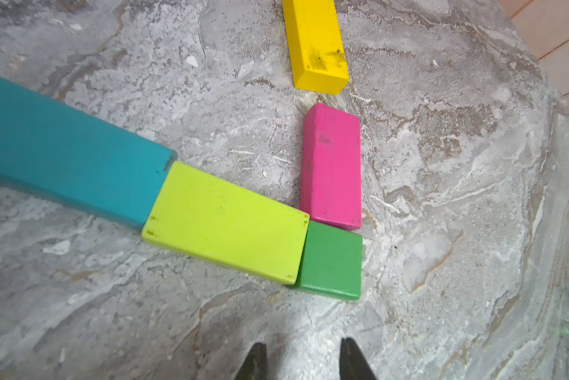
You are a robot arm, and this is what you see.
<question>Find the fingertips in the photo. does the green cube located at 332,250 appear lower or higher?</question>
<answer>Higher</answer>
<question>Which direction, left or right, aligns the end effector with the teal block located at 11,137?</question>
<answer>Left</answer>
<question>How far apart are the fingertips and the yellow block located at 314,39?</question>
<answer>14.5 cm</answer>
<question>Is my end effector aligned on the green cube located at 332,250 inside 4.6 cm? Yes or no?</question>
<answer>Yes</answer>
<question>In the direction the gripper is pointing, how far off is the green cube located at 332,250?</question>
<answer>3.4 cm</answer>
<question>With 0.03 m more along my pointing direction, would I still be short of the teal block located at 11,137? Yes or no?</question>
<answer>No</answer>
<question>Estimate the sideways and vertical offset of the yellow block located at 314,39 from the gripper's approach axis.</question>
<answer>0.6 cm to the right, 9.7 cm up</answer>
